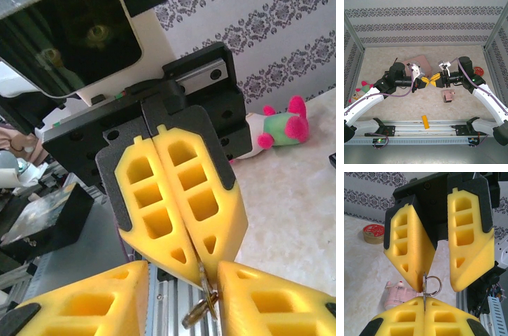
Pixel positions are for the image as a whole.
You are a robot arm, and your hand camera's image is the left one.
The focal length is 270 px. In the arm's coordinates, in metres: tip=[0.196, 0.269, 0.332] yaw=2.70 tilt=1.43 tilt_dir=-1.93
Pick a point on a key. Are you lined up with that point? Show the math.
Key: at (204, 304)
Going straight down, the gripper lands at: (192, 278)
Gap right in the image ≈ 0.004 m
Gap up in the image ≈ -0.010 m
Image right, in the arm's axes = (cos(yaw), sin(yaw)) = (cos(2.70), sin(2.70)) = (-0.904, 0.427)
Image up, in the arm's axes = (-sin(yaw), cos(yaw)) = (-0.427, -0.904)
Move = gap right · image right + gap up · image up = 0.004 · (-0.904, 0.427) + (-0.010) · (-0.427, -0.904) = (0.001, 0.011) m
Goal = tip + move = (0.196, 0.269) + (0.001, 0.011) = (0.197, 0.280) m
Length of the move = √(0.001² + 0.011²) = 0.011 m
Lined up (within 0.02 m)? 0.011 < 0.02, so yes
